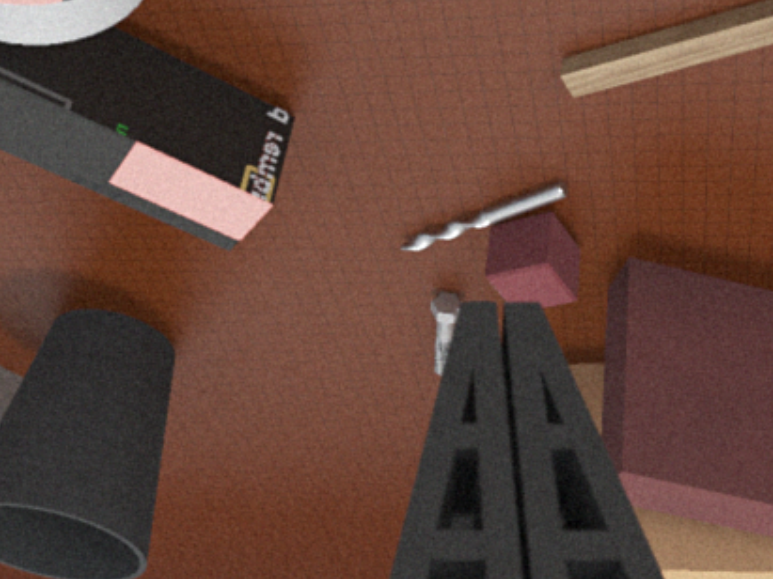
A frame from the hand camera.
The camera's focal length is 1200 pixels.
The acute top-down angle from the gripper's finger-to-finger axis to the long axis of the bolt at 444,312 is 89 degrees.
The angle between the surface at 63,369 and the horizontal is 83 degrees.
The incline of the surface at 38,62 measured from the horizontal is 90 degrees.
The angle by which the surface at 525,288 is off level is 0 degrees.
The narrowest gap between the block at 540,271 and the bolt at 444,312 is 1.4 inches.
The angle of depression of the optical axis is 33 degrees.
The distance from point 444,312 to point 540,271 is 2.8 inches.
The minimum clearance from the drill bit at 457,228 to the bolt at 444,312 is 1.3 inches.
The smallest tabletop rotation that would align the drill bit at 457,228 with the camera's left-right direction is 39 degrees.
